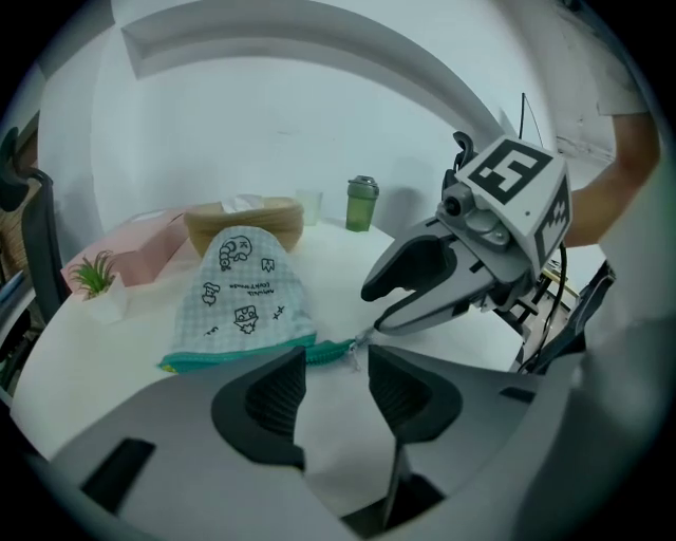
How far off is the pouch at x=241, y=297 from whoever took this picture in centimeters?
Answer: 15.0 centimetres
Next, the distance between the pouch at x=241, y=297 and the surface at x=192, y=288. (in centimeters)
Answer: 5.5 centimetres
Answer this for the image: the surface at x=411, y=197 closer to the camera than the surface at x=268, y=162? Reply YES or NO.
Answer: NO
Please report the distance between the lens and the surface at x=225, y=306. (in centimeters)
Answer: 13.9 centimetres
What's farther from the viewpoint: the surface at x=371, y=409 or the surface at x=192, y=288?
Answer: the surface at x=192, y=288
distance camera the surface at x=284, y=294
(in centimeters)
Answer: 17.9 centimetres
